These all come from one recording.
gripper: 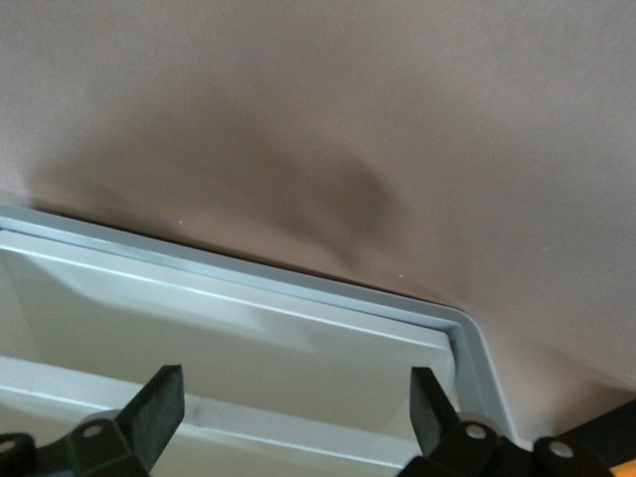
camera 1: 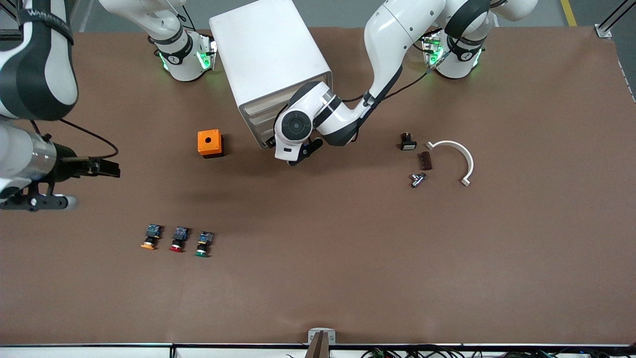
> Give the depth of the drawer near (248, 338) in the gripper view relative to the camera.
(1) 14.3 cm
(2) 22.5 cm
(2) 22.5 cm
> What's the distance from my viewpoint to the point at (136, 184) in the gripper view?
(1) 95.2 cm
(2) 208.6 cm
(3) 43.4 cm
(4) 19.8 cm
(4) 19.8 cm
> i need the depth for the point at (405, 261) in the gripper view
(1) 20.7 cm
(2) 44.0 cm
(1) 20.7 cm
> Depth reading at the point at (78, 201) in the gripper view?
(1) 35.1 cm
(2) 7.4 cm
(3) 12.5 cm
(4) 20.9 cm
(4) 20.9 cm
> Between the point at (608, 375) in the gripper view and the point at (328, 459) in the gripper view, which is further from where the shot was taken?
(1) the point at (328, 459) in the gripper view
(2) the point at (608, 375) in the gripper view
(2) the point at (608, 375) in the gripper view
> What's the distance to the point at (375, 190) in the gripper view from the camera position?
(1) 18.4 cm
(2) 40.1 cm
(1) 18.4 cm
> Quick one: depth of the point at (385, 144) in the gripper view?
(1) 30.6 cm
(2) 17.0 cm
(2) 17.0 cm
